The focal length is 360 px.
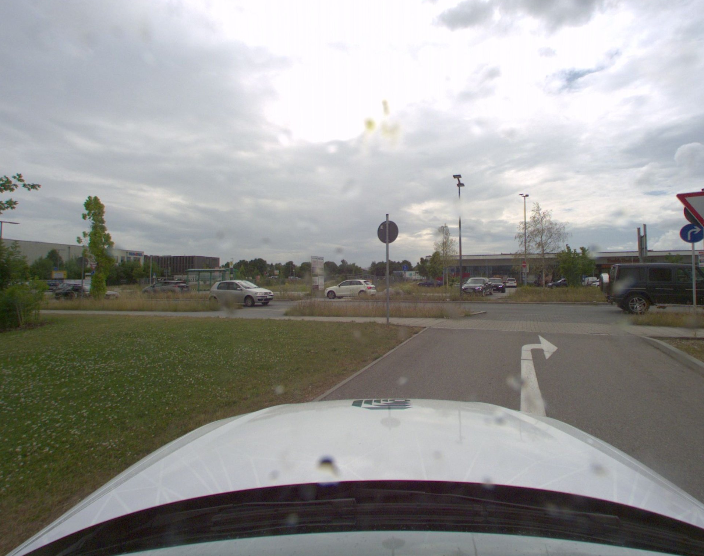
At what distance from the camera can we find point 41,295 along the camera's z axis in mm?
11297

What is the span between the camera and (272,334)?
8426 millimetres

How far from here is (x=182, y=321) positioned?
10888 millimetres

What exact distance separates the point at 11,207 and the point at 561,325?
1613 cm

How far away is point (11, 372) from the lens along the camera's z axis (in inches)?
209

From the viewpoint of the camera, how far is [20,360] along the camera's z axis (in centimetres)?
622

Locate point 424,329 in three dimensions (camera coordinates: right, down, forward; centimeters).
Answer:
(186, 126, 894)

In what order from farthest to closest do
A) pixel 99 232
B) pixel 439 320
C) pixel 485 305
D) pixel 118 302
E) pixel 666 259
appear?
pixel 666 259 → pixel 99 232 → pixel 118 302 → pixel 485 305 → pixel 439 320

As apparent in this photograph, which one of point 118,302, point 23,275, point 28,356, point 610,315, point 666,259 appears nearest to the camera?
point 28,356

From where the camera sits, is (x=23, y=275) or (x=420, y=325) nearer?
(x=420, y=325)

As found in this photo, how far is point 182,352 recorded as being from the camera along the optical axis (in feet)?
21.5

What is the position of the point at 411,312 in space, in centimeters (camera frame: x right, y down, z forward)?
(226, 125, 1320)

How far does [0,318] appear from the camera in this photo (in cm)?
988

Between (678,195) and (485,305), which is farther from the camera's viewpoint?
(485,305)

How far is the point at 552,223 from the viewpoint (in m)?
30.1

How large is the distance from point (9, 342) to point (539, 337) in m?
11.2

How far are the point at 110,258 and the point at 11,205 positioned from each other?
1030cm

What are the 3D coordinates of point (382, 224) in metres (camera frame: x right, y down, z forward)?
(0.83, -1.40, 9.33)

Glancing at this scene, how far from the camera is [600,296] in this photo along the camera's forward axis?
47.6 ft

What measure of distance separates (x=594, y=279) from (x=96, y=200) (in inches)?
991

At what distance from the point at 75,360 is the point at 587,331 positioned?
1034 centimetres

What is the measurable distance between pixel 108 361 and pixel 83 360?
1.39 ft

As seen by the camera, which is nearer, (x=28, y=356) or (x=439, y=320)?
(x=28, y=356)
